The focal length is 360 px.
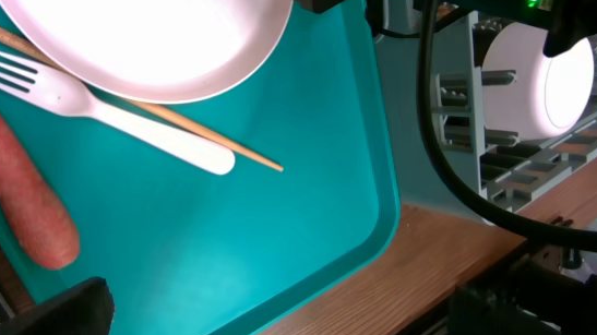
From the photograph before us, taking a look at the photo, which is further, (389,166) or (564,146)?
(564,146)

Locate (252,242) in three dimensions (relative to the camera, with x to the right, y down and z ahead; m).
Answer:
(-0.039, 0.064, 0.299)

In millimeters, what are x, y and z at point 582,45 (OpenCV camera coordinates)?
(251, -109, 325)

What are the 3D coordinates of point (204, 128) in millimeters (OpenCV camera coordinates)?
(-69, -29, 257)

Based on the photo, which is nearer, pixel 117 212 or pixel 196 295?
pixel 117 212

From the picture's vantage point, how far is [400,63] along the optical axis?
300mm

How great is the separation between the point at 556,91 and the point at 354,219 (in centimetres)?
21.0

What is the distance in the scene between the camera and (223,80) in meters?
0.252

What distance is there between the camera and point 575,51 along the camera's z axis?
0.319 meters

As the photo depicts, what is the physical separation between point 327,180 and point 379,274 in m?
0.136

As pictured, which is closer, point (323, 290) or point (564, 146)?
point (323, 290)

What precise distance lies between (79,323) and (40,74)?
183 mm

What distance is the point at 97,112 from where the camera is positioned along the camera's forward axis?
0.717ft

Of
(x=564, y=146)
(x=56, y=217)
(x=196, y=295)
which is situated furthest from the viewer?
(x=564, y=146)

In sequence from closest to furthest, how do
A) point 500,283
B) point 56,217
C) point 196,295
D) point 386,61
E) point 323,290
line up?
point 56,217 → point 196,295 → point 386,61 → point 323,290 → point 500,283

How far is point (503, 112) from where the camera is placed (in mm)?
332

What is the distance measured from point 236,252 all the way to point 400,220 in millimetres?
191

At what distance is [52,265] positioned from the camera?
0.206m

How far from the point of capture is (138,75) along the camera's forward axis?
0.752ft

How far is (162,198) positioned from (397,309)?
306 mm

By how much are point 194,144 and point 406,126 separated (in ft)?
0.604

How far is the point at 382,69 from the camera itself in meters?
0.316

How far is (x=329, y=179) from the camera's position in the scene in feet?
1.080
